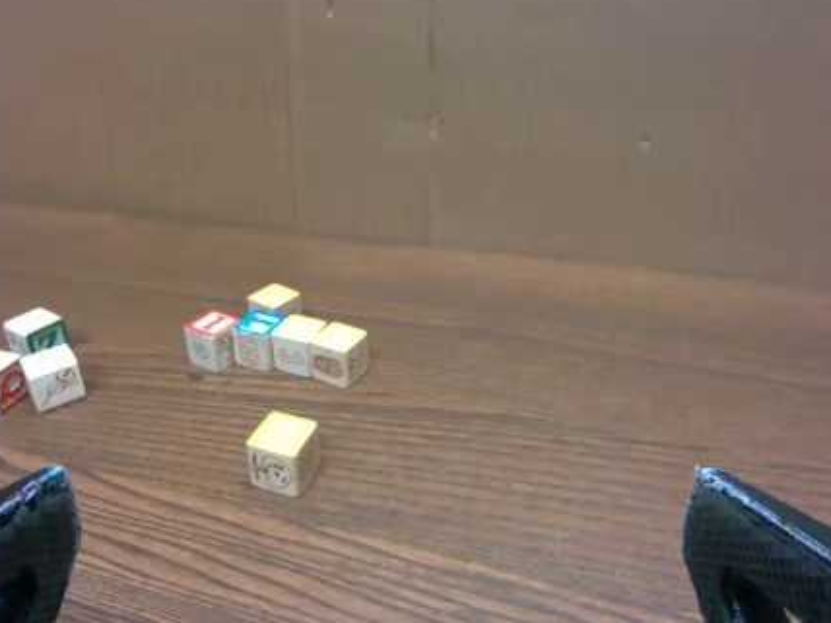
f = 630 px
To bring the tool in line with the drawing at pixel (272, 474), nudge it left.
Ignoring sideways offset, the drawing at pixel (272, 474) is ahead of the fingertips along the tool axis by 7.6 inches.
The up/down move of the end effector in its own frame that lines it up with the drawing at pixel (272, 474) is 6.7 inches down.
